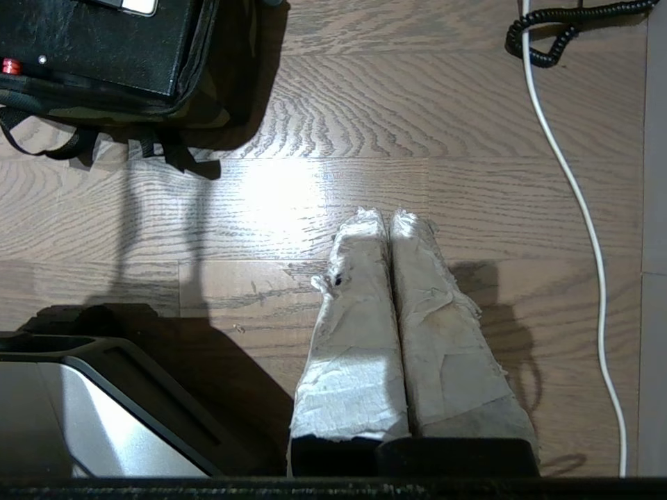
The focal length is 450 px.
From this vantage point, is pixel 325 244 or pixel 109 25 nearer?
pixel 109 25

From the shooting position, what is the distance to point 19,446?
16.13 inches

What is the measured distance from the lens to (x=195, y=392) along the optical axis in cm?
59.4

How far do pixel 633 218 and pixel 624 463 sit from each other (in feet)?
1.053

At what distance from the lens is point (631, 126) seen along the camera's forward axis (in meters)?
0.549

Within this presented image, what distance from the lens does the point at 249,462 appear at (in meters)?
0.478

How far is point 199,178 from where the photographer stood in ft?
1.918

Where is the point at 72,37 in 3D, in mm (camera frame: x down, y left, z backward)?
(-202, 248, -435)

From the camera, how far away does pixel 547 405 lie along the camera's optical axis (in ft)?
1.890

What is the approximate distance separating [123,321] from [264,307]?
0.187m

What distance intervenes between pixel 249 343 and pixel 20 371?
9.93 inches

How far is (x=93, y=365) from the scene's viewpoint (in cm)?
39.2

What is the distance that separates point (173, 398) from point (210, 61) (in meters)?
0.332

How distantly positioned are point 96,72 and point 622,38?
0.604 meters

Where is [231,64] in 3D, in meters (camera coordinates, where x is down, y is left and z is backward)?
(-0.196, 0.107, -0.480)

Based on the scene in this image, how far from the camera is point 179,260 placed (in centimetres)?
58.9

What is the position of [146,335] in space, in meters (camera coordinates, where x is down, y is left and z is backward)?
(0.112, 0.243, -0.595)

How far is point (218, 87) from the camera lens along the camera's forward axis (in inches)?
18.47

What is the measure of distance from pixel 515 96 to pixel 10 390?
62.1 cm
